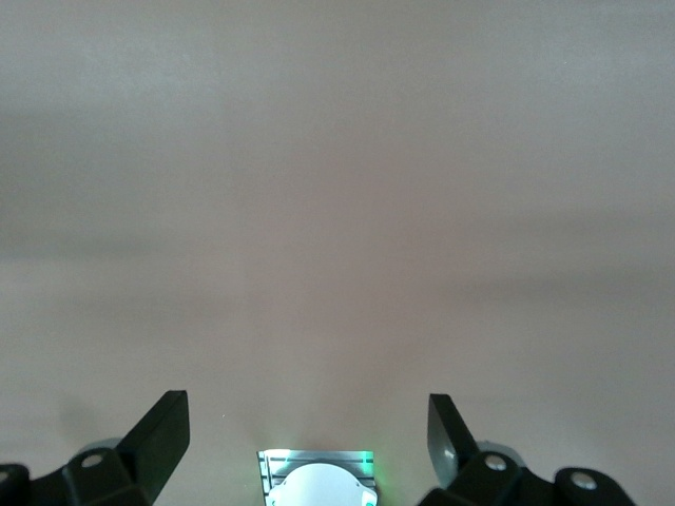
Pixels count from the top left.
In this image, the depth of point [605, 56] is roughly 0.478 m.
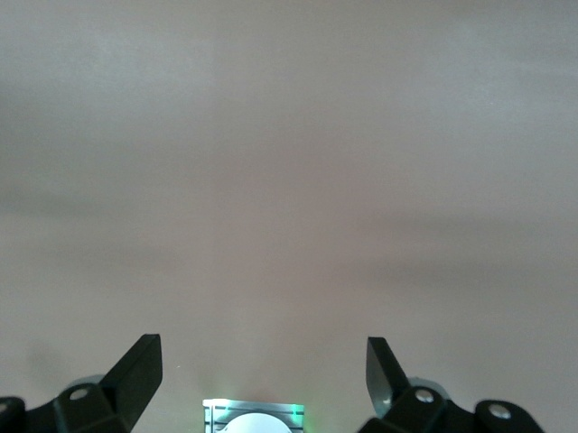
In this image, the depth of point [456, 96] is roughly 0.527 m.
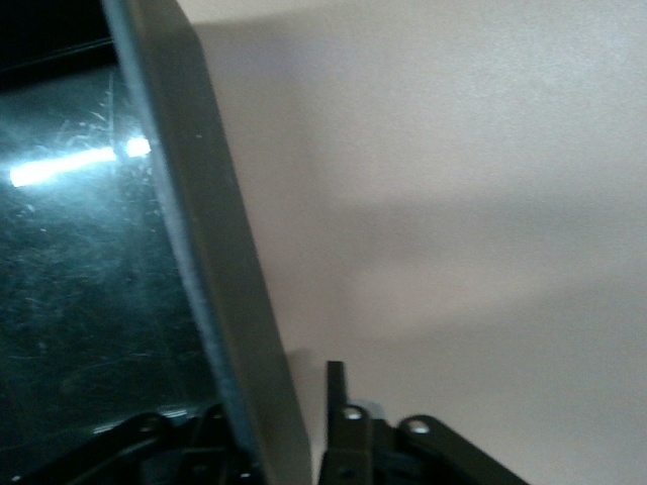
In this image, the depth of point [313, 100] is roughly 0.173 m.
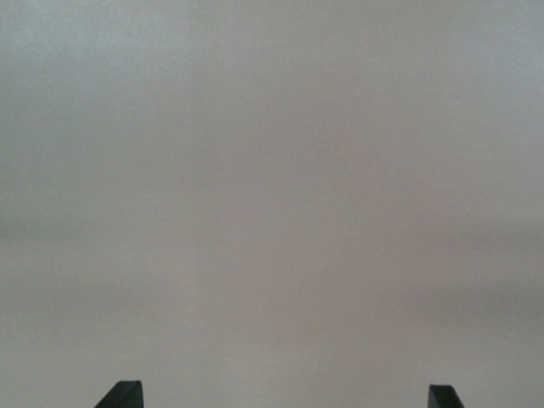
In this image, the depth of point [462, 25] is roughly 0.518 m.
